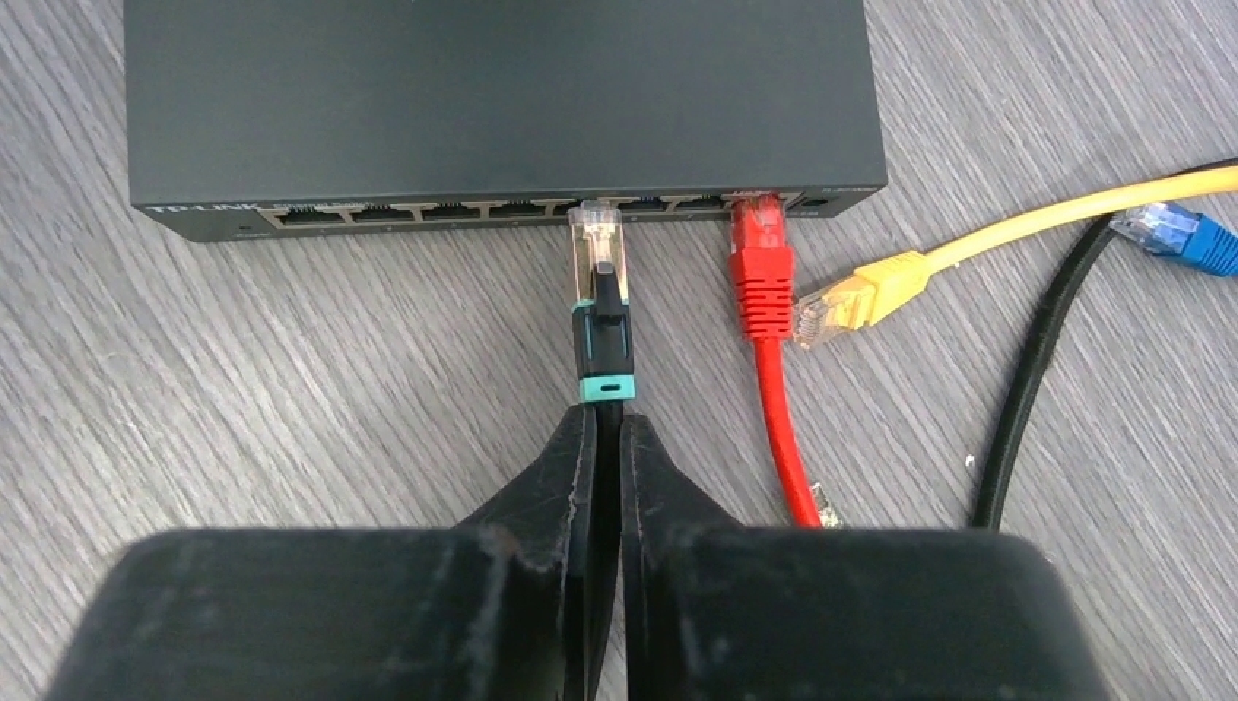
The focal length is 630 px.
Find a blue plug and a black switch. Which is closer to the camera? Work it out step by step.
Blue plug: pixel (1170, 232), depth ≈ 17.9 cm
Black switch: pixel (498, 102), depth ≈ 13.0 cm
Compare the depths: 13.0 < 17.9
Closer: black switch
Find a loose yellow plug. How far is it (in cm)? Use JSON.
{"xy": [854, 292], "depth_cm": 15.3}
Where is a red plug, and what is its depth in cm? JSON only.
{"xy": [761, 253], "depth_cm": 15.0}
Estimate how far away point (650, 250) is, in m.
0.161
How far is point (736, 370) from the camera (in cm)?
16.2
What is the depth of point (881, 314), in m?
0.161
